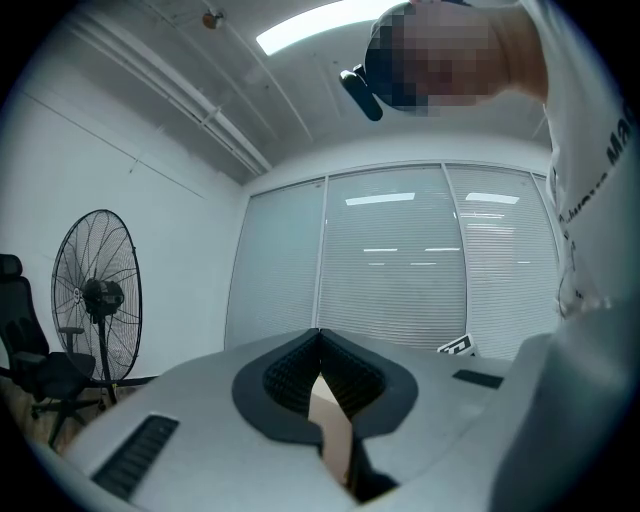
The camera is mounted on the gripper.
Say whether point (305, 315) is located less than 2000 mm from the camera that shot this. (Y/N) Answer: Y
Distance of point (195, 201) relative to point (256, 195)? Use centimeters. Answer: Roughly 78.4 cm
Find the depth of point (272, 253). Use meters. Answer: Roughly 1.498 m
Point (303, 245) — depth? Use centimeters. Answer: Roughly 137.8 cm
